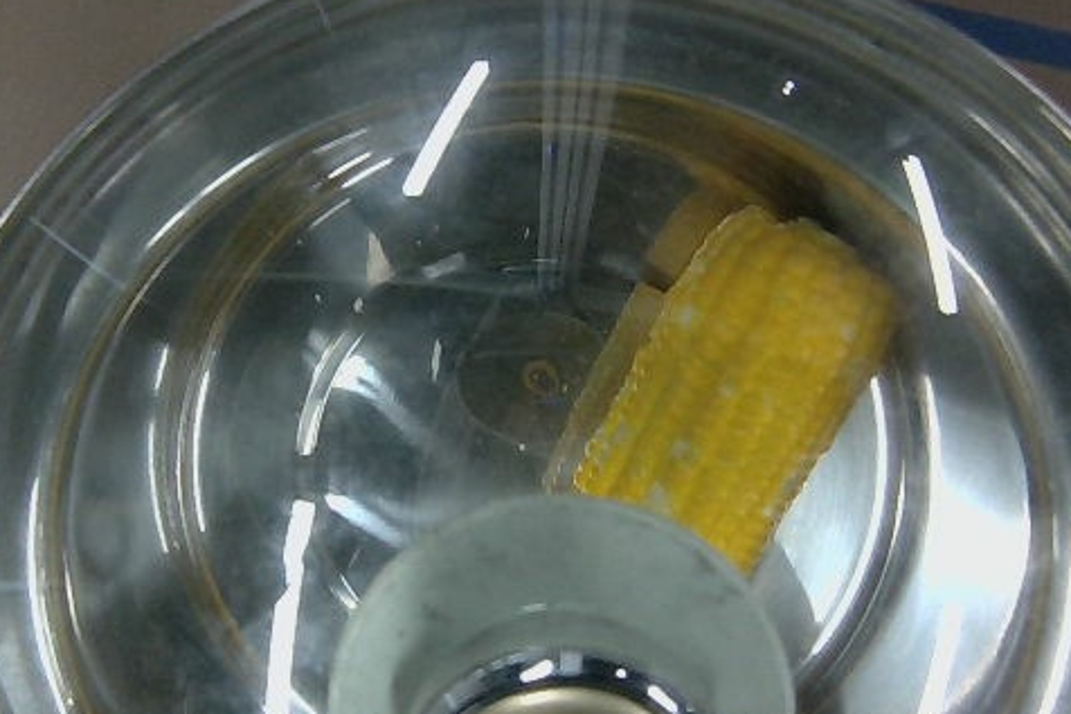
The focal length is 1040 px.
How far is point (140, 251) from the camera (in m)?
0.200
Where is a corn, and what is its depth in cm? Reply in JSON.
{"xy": [743, 406], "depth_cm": 22.9}
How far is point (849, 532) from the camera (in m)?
0.289
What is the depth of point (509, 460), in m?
0.301
